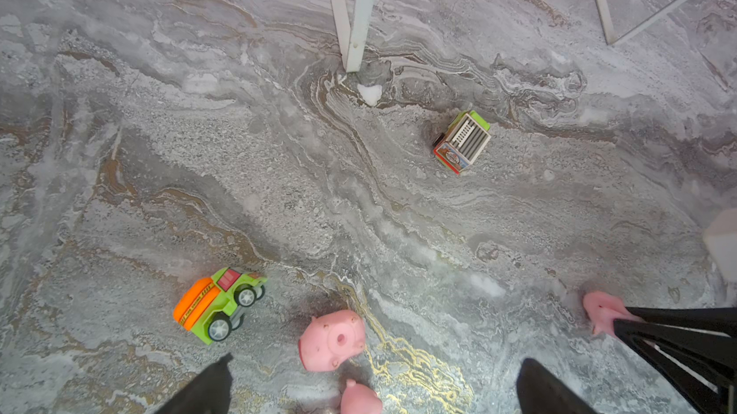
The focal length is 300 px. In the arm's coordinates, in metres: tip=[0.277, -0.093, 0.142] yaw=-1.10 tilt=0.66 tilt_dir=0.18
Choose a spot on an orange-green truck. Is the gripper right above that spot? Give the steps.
Orange-green truck: pixel (217, 304)
Where the gripper would land: (339, 313)
Offset right in the picture ~ -0.075 m
Offset up in the picture ~ 0.009 m
Picture right, in the arm's axes = (cos(yaw), sin(yaw)) = (cos(-1.10), sin(-1.10)) = (0.454, -0.891)
Picture up, in the arm's axes = (-sin(yaw), cos(yaw)) = (0.891, 0.454)
Move = offset right * picture right + offset up * picture up = -0.075 * (0.454, -0.891) + 0.009 * (0.891, 0.454) = (-0.026, 0.071) m
Target = tip + move = (0.277, -0.093) + (-0.026, 0.071) = (0.251, -0.022) m
Length of the move = sqrt((-0.026)**2 + 0.071**2) = 0.076 m
Lined up (within 0.02 m)? 0.076 >= 0.02, so no
